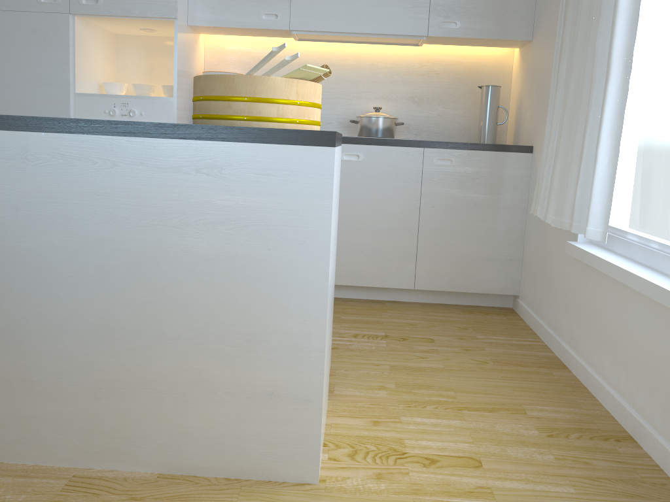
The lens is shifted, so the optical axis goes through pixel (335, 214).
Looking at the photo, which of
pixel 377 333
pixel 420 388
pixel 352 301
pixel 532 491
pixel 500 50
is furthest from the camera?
pixel 500 50

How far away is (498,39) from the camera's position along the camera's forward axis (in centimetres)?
334

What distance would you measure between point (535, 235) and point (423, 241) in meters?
0.60

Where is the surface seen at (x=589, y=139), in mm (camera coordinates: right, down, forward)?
(957, -282, 2180)

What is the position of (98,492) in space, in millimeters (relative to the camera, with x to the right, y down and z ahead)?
(-608, 715, 1488)

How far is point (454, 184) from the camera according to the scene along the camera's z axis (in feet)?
10.6

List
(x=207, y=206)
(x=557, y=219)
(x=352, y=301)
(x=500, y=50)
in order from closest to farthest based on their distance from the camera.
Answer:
(x=207, y=206) < (x=557, y=219) < (x=352, y=301) < (x=500, y=50)

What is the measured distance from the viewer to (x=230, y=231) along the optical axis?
149 cm

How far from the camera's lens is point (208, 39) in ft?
12.4

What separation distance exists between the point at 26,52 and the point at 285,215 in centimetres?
255

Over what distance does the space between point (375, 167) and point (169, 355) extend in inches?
76.5

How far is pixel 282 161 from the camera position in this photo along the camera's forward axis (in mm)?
1464

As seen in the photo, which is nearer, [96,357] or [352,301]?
[96,357]

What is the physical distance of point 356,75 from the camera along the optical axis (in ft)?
12.4

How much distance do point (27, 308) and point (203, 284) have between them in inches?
18.8

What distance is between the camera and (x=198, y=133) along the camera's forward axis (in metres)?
1.46

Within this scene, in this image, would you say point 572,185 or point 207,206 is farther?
point 572,185

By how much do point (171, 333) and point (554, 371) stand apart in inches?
66.3

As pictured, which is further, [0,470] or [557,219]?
[557,219]

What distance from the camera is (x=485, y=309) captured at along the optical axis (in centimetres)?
335

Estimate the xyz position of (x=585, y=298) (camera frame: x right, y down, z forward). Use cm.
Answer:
(103, 35, 239)

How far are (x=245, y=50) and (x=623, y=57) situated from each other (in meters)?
2.41

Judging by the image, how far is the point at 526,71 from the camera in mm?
3414
